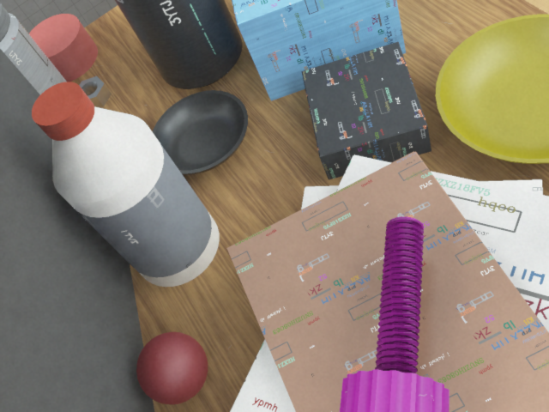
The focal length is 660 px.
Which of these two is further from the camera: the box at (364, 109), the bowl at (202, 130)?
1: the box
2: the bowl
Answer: 2
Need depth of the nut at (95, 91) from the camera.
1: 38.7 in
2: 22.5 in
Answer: 2
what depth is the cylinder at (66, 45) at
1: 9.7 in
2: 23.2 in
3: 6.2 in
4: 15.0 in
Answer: 2
